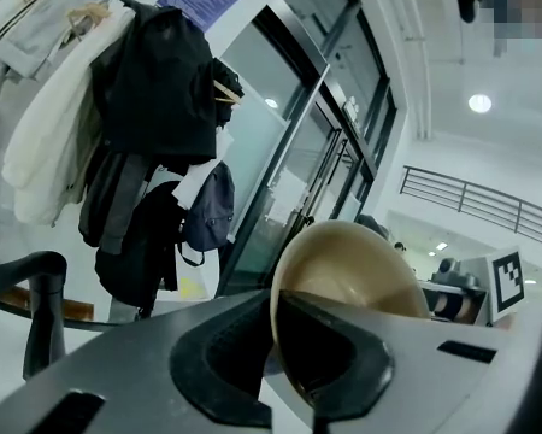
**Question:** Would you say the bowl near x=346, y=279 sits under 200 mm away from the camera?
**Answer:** Yes.

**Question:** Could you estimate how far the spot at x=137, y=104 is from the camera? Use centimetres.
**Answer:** 35.5 cm.

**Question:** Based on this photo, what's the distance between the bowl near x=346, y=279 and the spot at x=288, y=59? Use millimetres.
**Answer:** 2069 mm.

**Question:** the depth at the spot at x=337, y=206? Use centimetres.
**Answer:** 281.1 cm.

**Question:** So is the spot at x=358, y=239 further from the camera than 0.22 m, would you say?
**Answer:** No.

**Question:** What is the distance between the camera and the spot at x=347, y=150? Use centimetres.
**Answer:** 247.1 cm.

